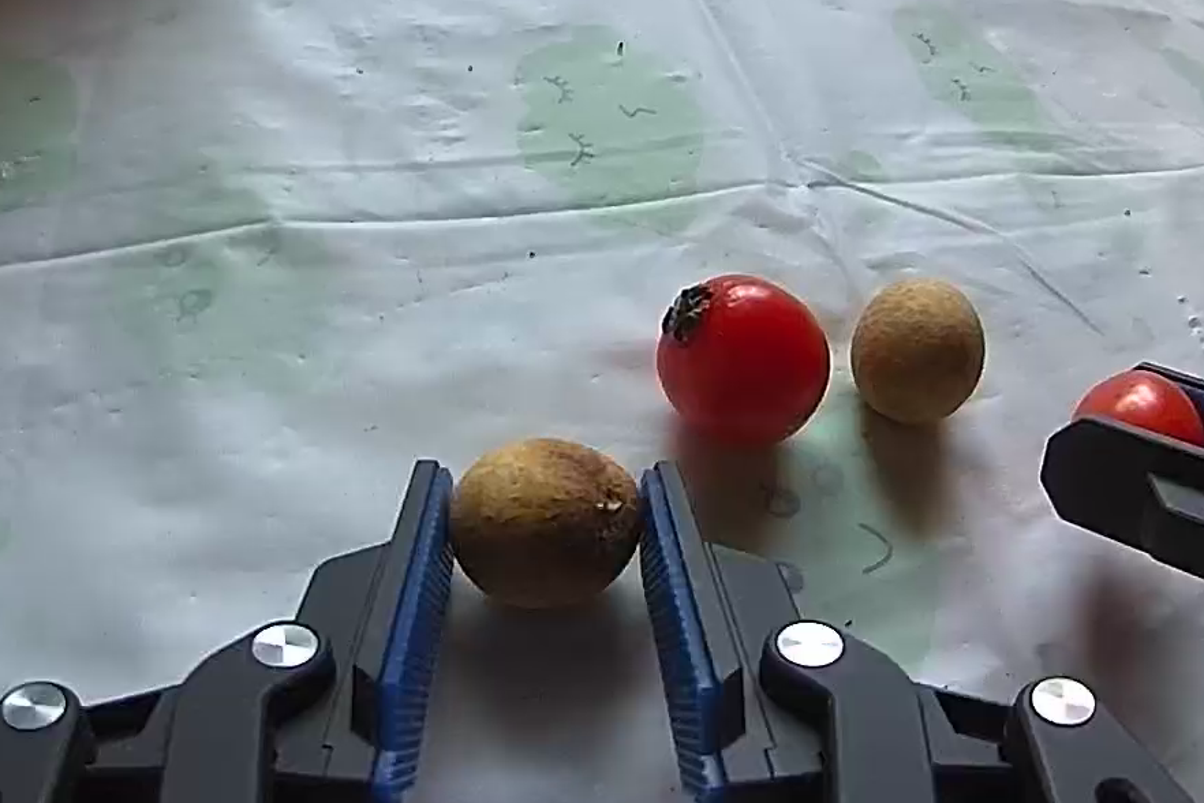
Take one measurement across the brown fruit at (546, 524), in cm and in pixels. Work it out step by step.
Actual size ~ 2.4 cm
Endpoints: (546, 437), (546, 609)
Size in the image = 609 - 437 = 172 px
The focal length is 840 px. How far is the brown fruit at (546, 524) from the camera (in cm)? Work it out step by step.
Distance from the camera = focal length * actual size / size in the image = 840 * 2.4 / 172 = 11.7 cm
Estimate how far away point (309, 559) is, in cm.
12.2
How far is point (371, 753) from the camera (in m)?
0.068
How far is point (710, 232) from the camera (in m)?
0.174
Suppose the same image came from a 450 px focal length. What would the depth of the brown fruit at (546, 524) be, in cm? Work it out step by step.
Distance from the camera = focal length * actual size / size in the image = 450 * 2.4 / 172 = 6.3 cm
